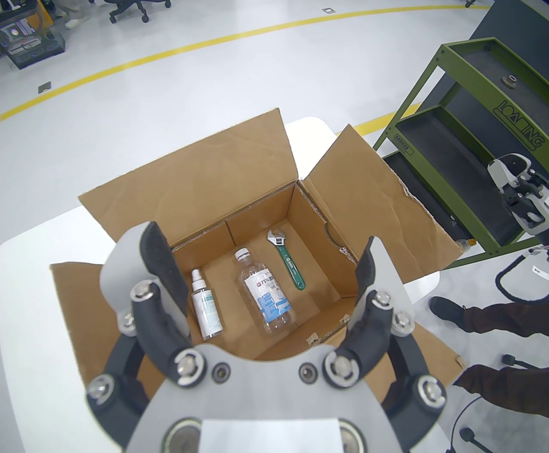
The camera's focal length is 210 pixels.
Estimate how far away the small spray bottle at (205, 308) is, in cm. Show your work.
Actual size ≈ 12.4 cm
Edge pixels: (194, 269), (213, 336)
Size in the image = √((213 − 194)² + (336 − 269)²) = 70 px
Distance = focal length × actual size / size in the image = 210 × 12.4 / 70 = 37.2 cm
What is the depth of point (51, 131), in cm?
131.6
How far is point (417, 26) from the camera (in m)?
2.051
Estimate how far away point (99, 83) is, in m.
1.487
